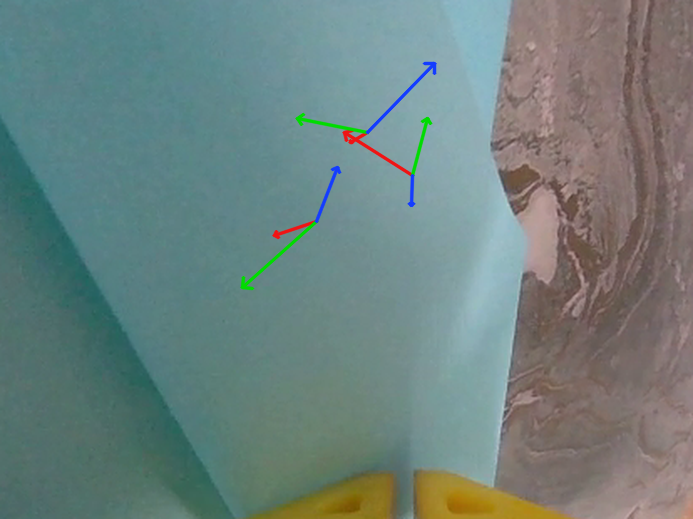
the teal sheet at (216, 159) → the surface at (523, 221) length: 59 mm
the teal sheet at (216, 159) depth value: 70 mm
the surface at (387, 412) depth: 100 mm
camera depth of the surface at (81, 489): 71 mm
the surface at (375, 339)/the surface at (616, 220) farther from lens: the surface at (616, 220)
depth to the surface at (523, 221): 109 mm
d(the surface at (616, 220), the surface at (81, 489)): 109 mm
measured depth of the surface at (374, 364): 95 mm
